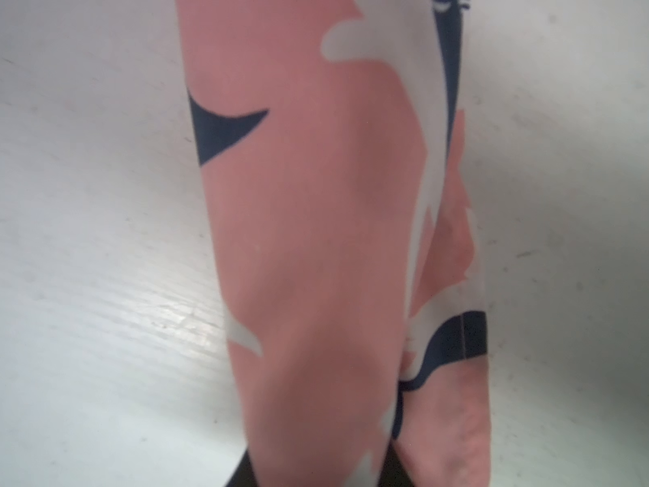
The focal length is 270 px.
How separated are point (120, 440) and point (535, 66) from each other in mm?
220

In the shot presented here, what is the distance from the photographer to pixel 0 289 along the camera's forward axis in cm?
9.2

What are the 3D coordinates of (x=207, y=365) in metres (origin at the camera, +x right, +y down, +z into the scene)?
(-0.046, 0.044, 0.105)

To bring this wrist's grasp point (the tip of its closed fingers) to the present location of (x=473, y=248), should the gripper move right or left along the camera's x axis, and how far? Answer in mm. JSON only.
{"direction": "right", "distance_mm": 65}

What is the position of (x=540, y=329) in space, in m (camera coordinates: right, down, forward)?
(0.100, 0.037, 0.130)

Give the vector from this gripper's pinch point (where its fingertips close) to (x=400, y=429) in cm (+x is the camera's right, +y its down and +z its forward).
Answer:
(3.5, 2.5, 2.4)

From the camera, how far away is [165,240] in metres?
0.099

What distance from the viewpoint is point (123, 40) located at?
0.299ft

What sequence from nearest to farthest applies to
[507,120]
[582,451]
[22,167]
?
[22,167] → [507,120] → [582,451]

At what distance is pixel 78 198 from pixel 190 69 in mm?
58

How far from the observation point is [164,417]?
10.4 centimetres

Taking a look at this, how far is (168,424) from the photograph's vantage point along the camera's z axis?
0.105 metres

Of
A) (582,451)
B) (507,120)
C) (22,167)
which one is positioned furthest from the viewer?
(582,451)

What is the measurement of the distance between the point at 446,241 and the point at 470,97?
56 millimetres

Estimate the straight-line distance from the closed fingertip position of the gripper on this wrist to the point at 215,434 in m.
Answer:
0.048

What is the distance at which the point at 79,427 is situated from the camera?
0.100m

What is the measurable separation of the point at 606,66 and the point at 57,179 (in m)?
0.227

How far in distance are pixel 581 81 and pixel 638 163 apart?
47mm

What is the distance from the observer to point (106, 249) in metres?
0.096

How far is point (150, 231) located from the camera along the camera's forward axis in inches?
3.85

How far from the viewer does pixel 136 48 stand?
9.2cm

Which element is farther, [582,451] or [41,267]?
[582,451]

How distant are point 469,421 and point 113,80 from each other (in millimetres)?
192

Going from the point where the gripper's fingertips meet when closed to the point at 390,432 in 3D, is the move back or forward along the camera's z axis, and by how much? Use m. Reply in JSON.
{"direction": "back", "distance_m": 0.022}

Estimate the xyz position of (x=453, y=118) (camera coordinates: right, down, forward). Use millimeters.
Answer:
(51, -46, 110)

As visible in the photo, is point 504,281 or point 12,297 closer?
point 12,297

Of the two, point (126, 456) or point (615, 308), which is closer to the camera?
point (126, 456)
